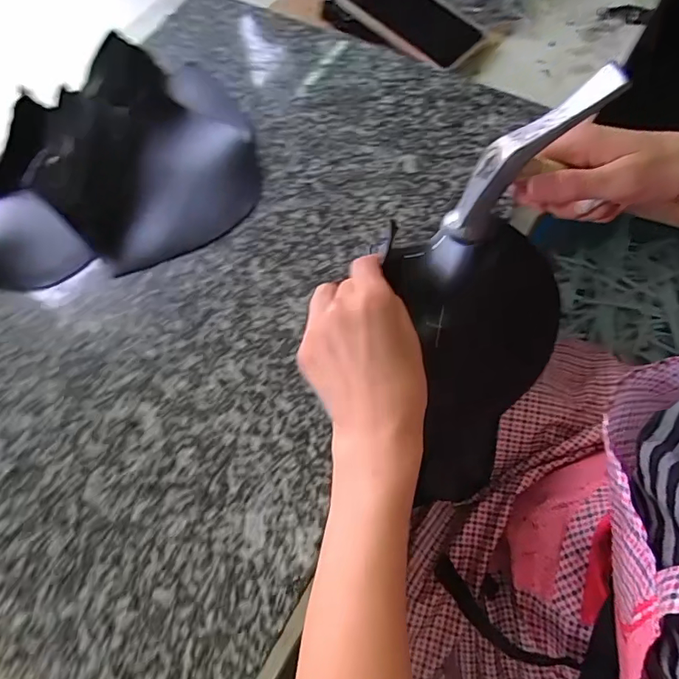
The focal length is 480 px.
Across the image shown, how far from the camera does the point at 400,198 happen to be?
42.7 centimetres

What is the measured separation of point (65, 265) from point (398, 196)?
0.963 feet

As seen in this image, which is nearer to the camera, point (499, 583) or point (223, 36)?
point (499, 583)

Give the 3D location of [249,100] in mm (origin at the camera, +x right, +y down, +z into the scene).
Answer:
(-92, -246, 491)

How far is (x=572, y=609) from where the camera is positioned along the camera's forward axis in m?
0.379

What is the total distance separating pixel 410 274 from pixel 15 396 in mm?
326

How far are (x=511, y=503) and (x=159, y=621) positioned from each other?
287 millimetres

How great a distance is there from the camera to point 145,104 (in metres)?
0.468

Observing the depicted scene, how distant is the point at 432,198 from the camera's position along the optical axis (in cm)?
42.5

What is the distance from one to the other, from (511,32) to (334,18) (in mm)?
199

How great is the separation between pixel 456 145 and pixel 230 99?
0.237m

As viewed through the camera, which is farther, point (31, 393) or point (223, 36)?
point (223, 36)

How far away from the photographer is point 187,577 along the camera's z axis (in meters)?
0.331

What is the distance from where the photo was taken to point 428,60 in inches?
19.36

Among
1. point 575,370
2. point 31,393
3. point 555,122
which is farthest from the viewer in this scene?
point 575,370

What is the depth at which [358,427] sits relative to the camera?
0.288 m

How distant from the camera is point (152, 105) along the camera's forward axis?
0.470 metres

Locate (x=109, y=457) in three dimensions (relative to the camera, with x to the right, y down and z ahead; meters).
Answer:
(-0.167, 0.085, 0.367)

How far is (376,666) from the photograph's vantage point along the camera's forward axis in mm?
239

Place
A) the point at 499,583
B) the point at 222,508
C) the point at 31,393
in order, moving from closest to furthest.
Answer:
1. the point at 222,508
2. the point at 31,393
3. the point at 499,583

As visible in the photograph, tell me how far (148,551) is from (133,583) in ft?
0.065

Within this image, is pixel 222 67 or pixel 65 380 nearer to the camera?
pixel 65 380

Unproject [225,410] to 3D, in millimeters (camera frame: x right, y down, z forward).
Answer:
(-85, 53, 372)
